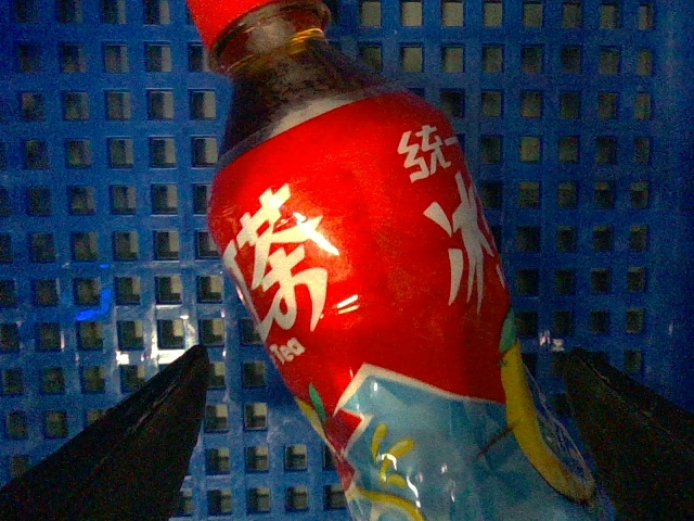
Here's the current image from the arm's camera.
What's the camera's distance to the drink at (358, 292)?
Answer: 3.2 inches
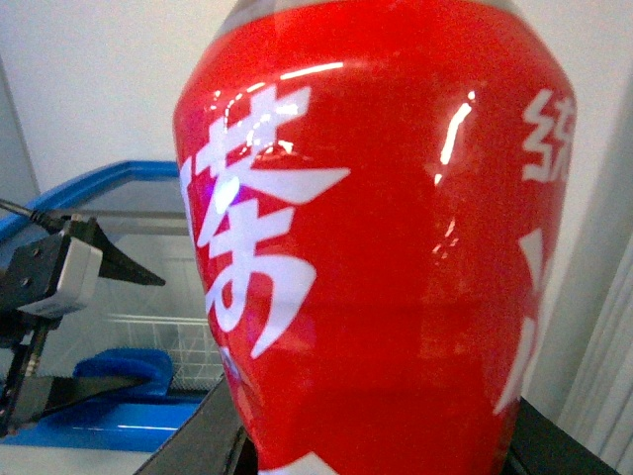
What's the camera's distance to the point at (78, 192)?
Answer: 26.0 inches
